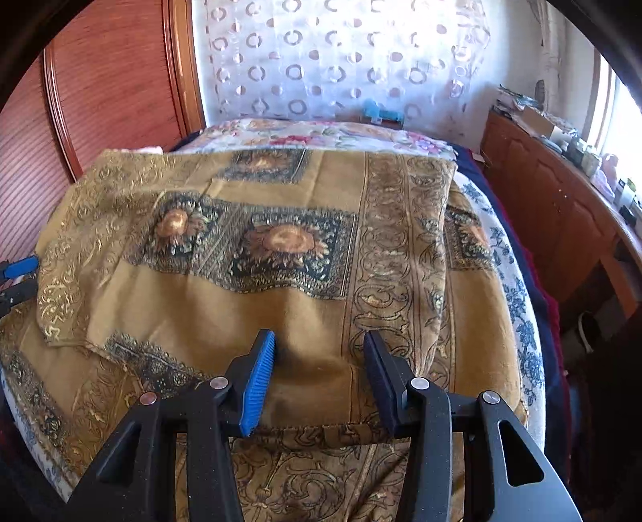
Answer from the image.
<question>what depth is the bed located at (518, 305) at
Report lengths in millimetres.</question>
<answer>approx. 151 millimetres</answer>
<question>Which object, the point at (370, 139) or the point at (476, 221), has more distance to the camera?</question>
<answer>the point at (370, 139)</answer>
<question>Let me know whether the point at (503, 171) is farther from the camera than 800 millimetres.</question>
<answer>yes</answer>
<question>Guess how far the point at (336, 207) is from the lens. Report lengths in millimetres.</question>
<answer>approx. 210 millimetres</answer>
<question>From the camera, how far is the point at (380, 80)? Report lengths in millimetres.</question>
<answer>approx. 1392 millimetres</answer>
